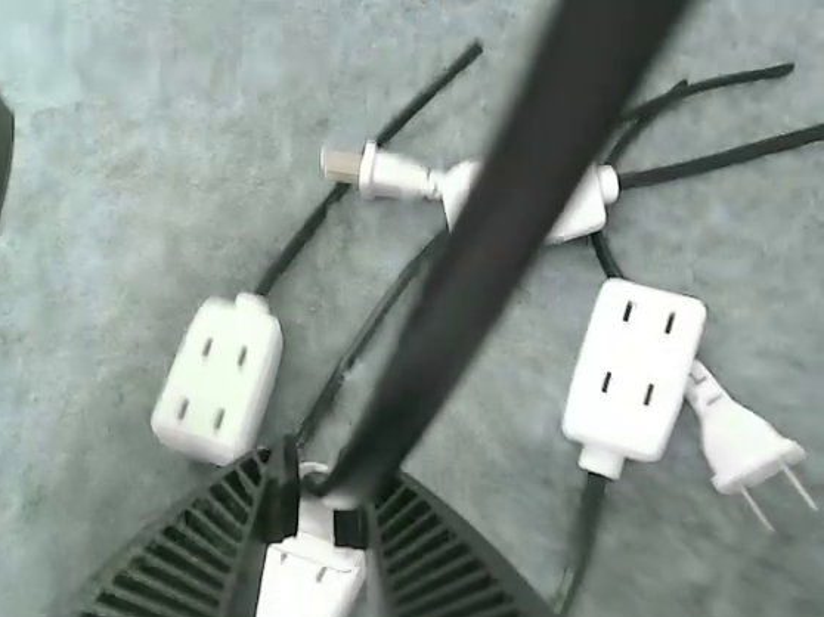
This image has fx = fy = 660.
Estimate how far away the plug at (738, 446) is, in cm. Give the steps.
Actual size ≈ 2.4 cm
Endpoints: (711, 479), (761, 419)
Size in the image = √((761 - 711)² + (479 - 419)²) = 78 px
Depth = focal length · actual size / size in the image = 660 · 2.4 / 78 = 20.3 cm
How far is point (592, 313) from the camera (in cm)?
20.3
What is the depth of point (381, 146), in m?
0.262
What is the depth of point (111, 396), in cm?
24.2
